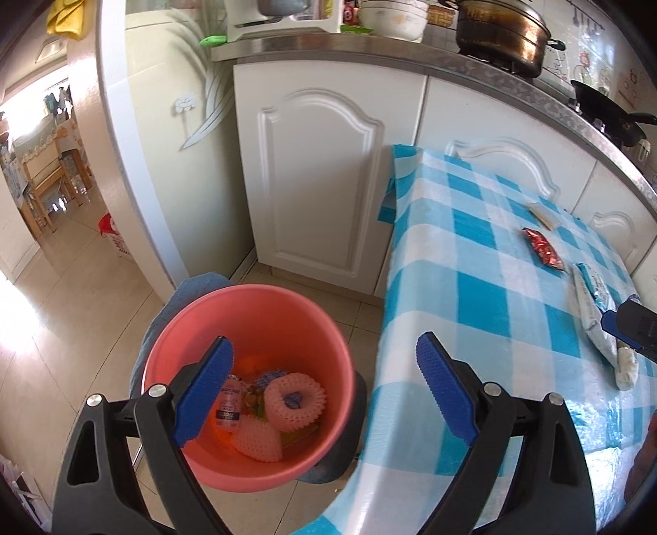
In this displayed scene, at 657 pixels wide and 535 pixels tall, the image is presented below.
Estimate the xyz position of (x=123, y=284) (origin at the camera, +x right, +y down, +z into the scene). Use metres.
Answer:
(-0.928, 0.076, 0.864)

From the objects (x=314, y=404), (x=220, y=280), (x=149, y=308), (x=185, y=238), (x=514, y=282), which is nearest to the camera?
(x=514, y=282)

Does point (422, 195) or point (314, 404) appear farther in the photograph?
point (314, 404)

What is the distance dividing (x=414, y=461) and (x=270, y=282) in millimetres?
845

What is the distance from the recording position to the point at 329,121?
0.45 m

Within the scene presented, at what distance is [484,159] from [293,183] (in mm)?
434

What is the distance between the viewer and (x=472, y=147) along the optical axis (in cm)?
38.5

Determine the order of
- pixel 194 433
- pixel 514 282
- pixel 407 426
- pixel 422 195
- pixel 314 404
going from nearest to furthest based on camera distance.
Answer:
pixel 194 433
pixel 407 426
pixel 514 282
pixel 422 195
pixel 314 404

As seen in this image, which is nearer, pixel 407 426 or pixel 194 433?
pixel 194 433

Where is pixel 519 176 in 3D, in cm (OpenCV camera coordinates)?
(38.6, -18.2, 37.6)

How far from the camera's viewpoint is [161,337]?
21.9 centimetres

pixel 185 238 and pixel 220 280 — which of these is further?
pixel 185 238

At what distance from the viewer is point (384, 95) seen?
0.38 metres

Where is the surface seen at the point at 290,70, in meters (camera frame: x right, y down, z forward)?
(-0.073, -0.387, 0.381)

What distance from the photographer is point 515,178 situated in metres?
0.38

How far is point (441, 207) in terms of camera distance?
0.27m

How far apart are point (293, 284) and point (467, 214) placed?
2.314ft

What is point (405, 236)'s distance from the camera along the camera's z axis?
0.851 feet

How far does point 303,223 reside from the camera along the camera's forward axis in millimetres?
664

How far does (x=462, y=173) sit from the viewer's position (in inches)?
14.18

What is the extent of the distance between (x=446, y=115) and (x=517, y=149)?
0.16 meters

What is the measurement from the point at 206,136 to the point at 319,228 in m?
0.39

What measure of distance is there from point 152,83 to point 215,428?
0.63 metres
